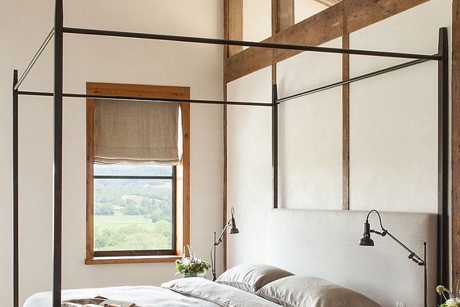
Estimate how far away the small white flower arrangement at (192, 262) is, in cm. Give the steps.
Edges: (181, 256), (204, 276)
Physical size ≈ 25.8 cm
Size in the image = √((204 − 181)² + (276 − 256)²) = 30 px
Focal length ≈ 700 px
Distance = focal length × physical size ÷ size in the image = 700 × 25.8 ÷ 30 = 602.0 cm
